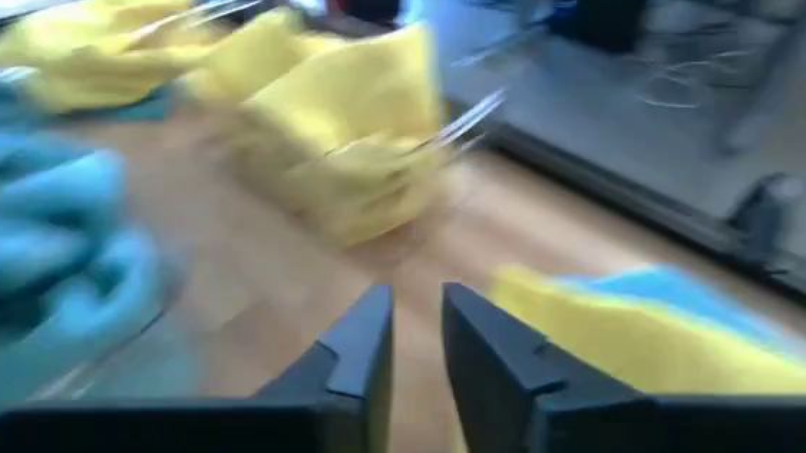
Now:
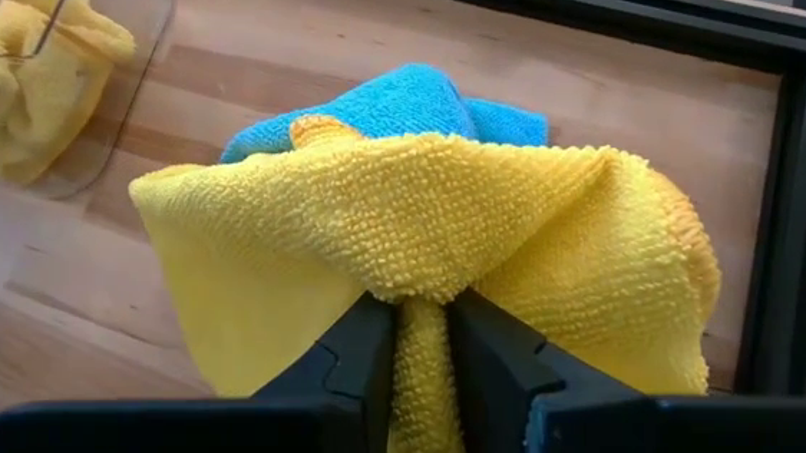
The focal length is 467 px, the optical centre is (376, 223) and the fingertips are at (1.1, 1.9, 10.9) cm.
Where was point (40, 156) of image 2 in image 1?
[381, 226]
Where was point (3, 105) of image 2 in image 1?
[390, 188]
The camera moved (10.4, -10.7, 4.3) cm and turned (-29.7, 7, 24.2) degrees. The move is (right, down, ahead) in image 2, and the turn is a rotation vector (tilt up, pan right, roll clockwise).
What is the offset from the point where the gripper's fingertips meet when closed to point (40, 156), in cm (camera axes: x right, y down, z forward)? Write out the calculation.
In image 1: (381, 226)
Lens distortion: small
Without the rotation = (381, 226) rotated by (29.7, -7, -24.2) degrees = (265, -22)
Disparity in x = 265 - 40 = 225 px
Pixels from centre = 265 - 376 = -111 px
Depth = (focal length × move right - pixels from centre × move ahead) / disparity = (467 × 10.4 - (-111) × 4.3) / 225 = (4856.8 - (-477.3)) / 225 = 5334.1 / 225 = 23.7 cm
Right of the camera ≈ -17.3 cm
Down from the camera ≈ -3.4 cm
From the fingertips = (right, down, depth) - fingertips = (-17.3, -3.4, 23.7) - (1.1, 1.9, 10.9) = (-18.4, -5.3, 12.8) cm
Would closing now pinch that exact spot? no
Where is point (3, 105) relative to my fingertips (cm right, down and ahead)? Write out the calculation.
In image 1: (390, 188)
Lens distortion: small
Without the rotation = (390, 188) rotated by (29.7, -7, -24.2) degrees = (253, -74)
Disparity in x = 253 - 3 = 250 px
Pixels from centre = 253 - 376 = -123 px
Depth = (focal length × move right - pixels from centre × move ahead) / disparity = (467 × 10.4 - (-123) × 4.3) / 250 = (4856.8 - (-528.9)) / 250 = 5385.7 / 250 = 21.5 cm
Right of the camera ≈ -17.4 cm
Down from the camera ≈ -5.6 cm
From the fingertips = (right, down, depth) - fingertips = (-17.4, -5.6, 21.5) - (1.1, 1.9, 10.9) = (-18.5, -7.5, 10.6) cm
Would closing now pinch that exact spot? no
